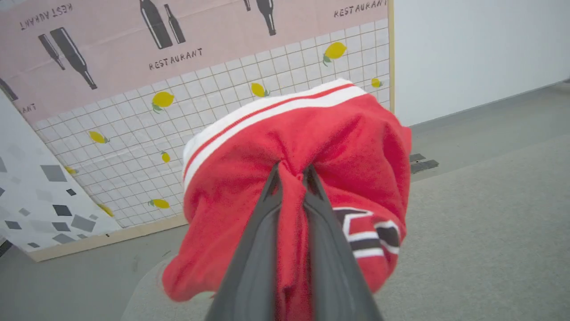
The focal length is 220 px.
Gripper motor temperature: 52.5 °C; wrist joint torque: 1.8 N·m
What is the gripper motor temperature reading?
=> The gripper motor temperature is 52.5 °C.
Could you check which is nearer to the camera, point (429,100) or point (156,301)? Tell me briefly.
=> point (156,301)
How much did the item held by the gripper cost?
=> I can't tell its price from the photo.
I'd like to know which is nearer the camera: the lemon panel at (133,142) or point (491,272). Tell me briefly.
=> It looks like point (491,272) is nearer.
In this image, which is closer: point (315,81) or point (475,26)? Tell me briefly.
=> Point (315,81) is closer to the camera.
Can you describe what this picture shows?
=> A dark two-fingered gripper pinches a piece of red fabric with white trim above a grey surface, with a panel decorated with lemons, bottles and the word "RESTAURANT" behind it.
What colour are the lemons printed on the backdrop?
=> The printed lemons are yellow.
